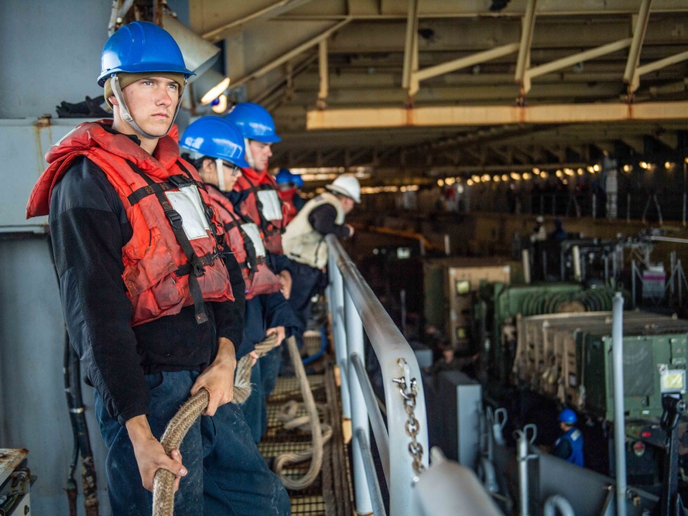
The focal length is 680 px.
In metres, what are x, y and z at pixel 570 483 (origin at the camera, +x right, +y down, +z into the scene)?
(2.75, 2.74, 8.19)

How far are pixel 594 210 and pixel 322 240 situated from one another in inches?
772

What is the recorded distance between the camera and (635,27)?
8.28m

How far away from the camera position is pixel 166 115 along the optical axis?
7.15 ft

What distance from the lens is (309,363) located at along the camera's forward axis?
6884 millimetres

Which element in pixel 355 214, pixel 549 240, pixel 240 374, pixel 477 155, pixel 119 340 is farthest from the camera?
pixel 355 214

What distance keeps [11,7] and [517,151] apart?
25311 millimetres

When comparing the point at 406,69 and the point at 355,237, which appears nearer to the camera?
the point at 406,69

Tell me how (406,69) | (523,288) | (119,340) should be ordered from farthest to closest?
(523,288) > (406,69) > (119,340)

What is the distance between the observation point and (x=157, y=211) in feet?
6.74

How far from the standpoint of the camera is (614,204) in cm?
2242

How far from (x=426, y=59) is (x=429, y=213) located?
2647cm

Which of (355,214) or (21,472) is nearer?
(21,472)

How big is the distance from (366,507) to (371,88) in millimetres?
12073

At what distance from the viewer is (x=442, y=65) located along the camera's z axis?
347 inches

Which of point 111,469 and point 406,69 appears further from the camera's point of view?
point 406,69

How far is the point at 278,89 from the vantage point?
11667 millimetres

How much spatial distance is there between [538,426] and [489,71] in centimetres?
681

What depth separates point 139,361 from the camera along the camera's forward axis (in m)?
1.93

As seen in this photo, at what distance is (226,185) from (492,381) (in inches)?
440

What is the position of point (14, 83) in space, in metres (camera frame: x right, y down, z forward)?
(-1.78, -0.94, 3.72)

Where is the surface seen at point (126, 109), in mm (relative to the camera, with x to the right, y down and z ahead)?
(-680, -465, 2146)

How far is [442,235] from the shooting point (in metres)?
33.7
